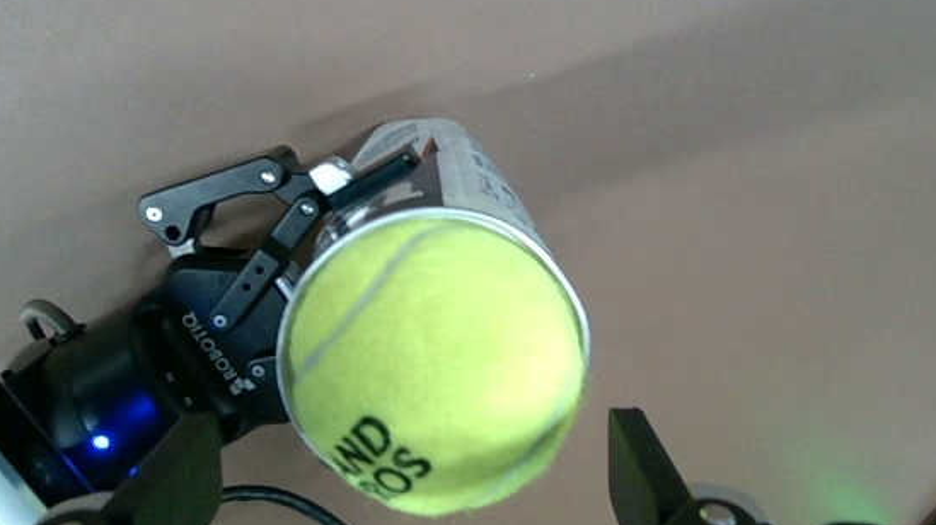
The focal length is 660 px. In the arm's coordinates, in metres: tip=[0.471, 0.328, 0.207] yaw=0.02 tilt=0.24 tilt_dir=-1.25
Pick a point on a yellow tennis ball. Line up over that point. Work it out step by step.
Yellow tennis ball: at (430, 358)
Where the gripper would land: (415, 415)
Gap right in the picture: about 0.003 m
Gap up in the picture: about 0.015 m
Picture right, in the arm's axes = (cos(yaw), sin(yaw)) = (cos(0.02), sin(0.02)) = (1.000, 0.020)
Picture up, in the arm's axes = (-sin(yaw), cos(yaw)) = (-0.020, 1.000)
Move = gap right * picture right + gap up * picture up = 0.003 * (1.000, 0.020) + 0.015 * (-0.020, 1.000) = (0.003, 0.015) m
Goal = tip + move = (0.471, 0.328) + (0.003, 0.015) = (0.474, 0.343) m
Distance to move = sqrt(0.003^2 + 0.015^2) = 0.015 m
Already lined up (within 0.02 m)? 0.015 < 0.02, so yes
